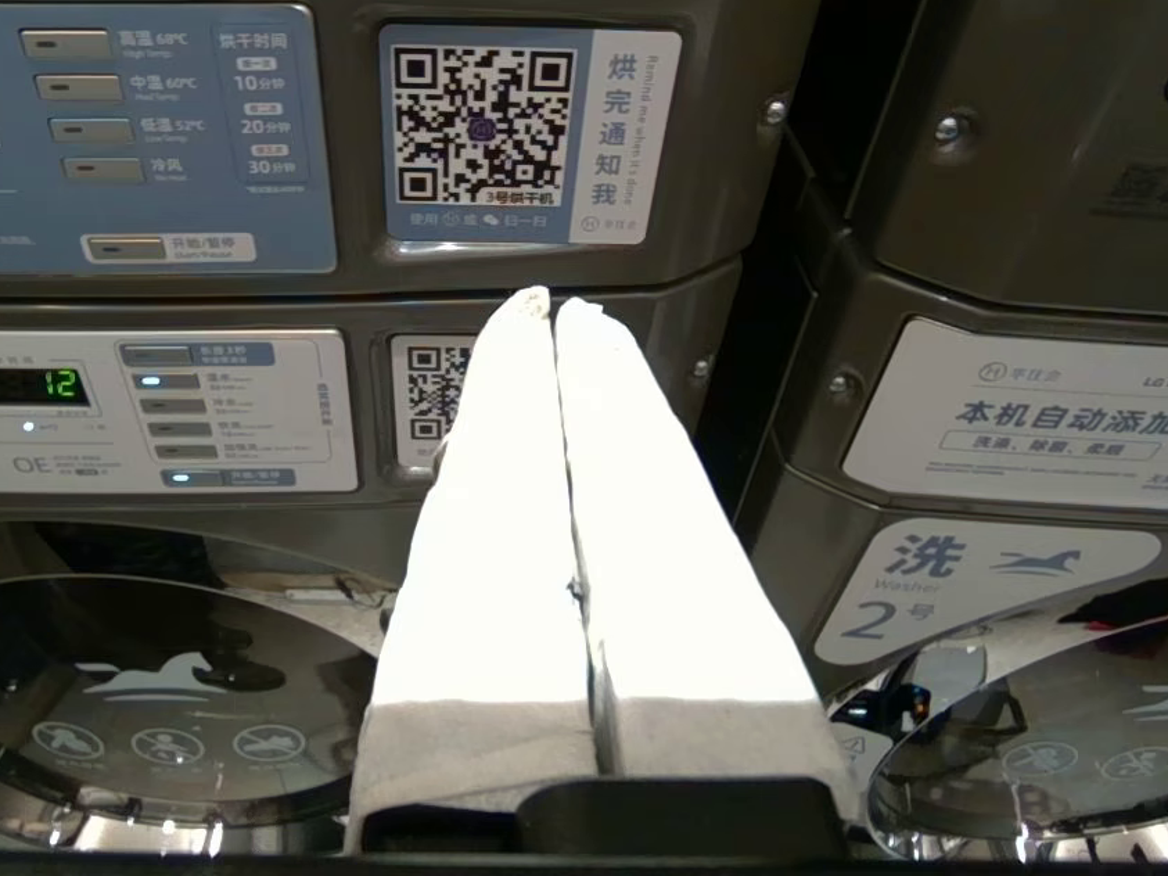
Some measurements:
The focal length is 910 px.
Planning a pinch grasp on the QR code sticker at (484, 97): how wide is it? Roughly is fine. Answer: I'd say 61 mm.
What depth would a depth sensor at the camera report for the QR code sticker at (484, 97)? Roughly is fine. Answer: Its depth is about 308 mm.
